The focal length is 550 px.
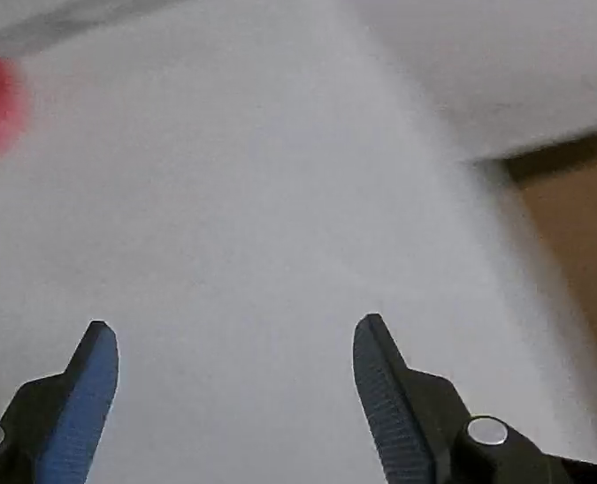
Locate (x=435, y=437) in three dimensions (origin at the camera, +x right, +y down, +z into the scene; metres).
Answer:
(0.022, 0.031, 0.081)

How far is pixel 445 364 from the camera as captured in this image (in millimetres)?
160

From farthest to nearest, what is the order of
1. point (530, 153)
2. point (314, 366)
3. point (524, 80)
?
point (530, 153) > point (524, 80) > point (314, 366)

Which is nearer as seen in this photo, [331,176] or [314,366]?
[314,366]

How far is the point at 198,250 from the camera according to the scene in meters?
0.196

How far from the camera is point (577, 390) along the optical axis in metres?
0.147

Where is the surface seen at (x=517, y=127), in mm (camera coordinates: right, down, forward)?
(385, -189, 879)

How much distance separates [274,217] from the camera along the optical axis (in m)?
0.199

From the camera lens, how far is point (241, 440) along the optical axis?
0.156 metres

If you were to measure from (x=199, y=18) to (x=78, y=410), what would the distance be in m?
0.248

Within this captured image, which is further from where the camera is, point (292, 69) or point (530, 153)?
point (530, 153)

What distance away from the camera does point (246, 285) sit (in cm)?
18.5

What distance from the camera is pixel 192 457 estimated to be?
15.4 cm

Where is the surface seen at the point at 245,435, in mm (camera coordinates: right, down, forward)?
(-15, 58, 156)

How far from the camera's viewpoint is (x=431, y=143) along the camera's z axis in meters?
0.208

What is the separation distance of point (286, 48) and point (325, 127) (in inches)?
2.36

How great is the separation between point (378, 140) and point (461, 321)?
8.2 centimetres

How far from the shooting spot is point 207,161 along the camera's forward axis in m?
0.220

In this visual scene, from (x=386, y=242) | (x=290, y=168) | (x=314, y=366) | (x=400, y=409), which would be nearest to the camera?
(x=400, y=409)

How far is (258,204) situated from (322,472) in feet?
0.331

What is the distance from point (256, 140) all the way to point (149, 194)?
1.95 inches

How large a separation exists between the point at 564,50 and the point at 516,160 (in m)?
0.289

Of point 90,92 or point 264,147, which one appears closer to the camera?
point 264,147
